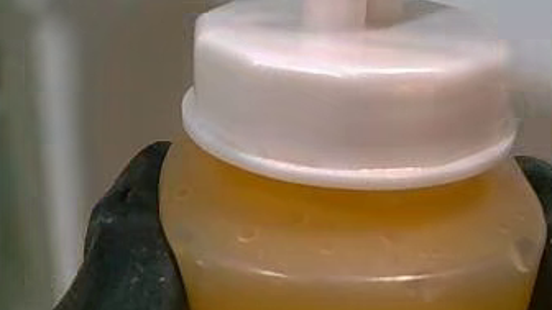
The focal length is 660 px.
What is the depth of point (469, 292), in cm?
6.0
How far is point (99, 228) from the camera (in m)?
0.07
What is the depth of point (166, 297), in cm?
6.1
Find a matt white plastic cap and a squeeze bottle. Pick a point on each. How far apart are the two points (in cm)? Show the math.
Matt white plastic cap: pixel (308, 95), depth ≈ 5.8 cm
Squeeze bottle: pixel (350, 212), depth ≈ 6.1 cm
Offset in the image plane ≈ 1.1 cm
Depth offset = 6.1 - 5.8 = 0.3 cm
Straight-line distance = √(offset in the image plane² + depth offset²) = √(1.1² + 0.3²) = 1.1 cm
